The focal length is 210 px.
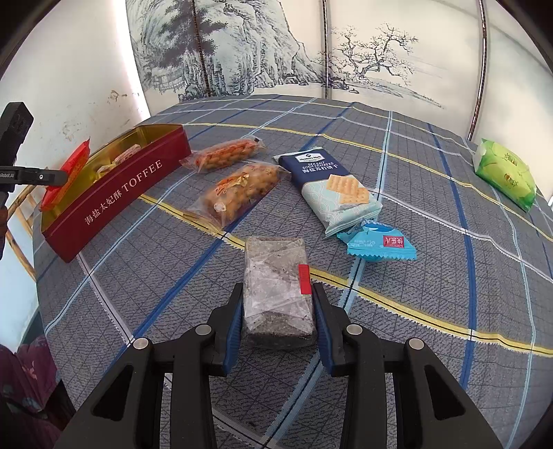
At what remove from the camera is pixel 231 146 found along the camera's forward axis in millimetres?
236

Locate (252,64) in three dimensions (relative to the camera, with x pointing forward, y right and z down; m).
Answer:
(0.589, -0.091, -0.616)

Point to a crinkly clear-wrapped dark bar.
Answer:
(276, 286)

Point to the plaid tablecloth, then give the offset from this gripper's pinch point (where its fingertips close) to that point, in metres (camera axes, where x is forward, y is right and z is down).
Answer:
(431,276), offset (-0.001, 0.116, -0.004)

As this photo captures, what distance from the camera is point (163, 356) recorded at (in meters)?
0.06

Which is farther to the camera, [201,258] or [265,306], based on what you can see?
[201,258]

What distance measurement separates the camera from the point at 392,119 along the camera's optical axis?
0.38m

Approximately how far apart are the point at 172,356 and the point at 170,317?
66 mm

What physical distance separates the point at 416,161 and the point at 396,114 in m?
0.28

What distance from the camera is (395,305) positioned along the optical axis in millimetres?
118

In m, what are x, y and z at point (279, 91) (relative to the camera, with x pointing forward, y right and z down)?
(0.639, 0.006, -0.514)

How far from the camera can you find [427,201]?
184 millimetres

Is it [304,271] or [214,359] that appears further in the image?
[304,271]

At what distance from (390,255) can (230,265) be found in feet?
0.35

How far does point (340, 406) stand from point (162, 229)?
0.20 m

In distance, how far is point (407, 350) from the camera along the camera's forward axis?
61 mm

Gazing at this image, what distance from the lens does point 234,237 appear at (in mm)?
167

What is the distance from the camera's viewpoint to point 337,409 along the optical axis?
80 mm

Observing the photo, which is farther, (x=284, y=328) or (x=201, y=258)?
(x=201, y=258)
